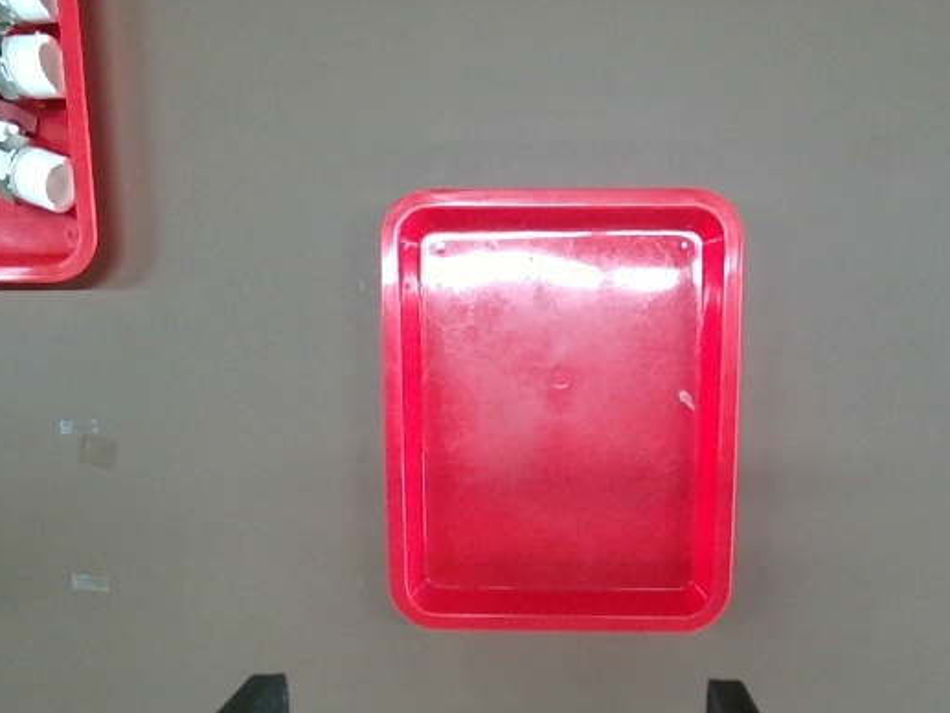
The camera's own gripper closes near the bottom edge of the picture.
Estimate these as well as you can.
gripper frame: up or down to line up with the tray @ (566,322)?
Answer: Up
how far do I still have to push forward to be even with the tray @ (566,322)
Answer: About 40 centimetres
